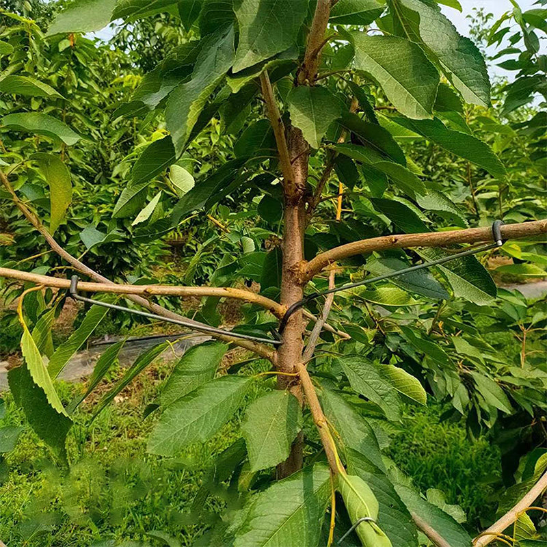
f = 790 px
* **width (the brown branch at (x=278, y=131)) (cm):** 1.2
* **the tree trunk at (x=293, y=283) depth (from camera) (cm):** 97.2
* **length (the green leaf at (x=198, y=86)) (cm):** 13.9
